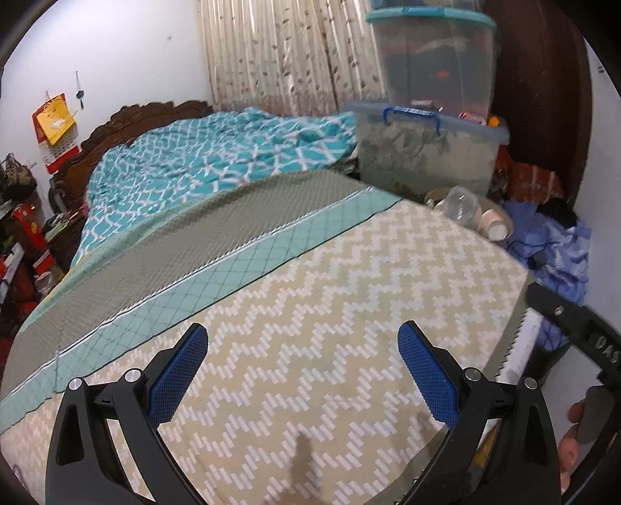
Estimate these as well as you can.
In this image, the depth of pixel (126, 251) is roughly 18 inches.
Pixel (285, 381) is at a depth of 8 inches.
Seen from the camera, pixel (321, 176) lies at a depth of 23 inches.
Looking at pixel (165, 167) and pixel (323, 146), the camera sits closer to pixel (323, 146).
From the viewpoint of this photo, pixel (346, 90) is 45 inches away.
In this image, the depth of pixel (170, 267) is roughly 15 inches.
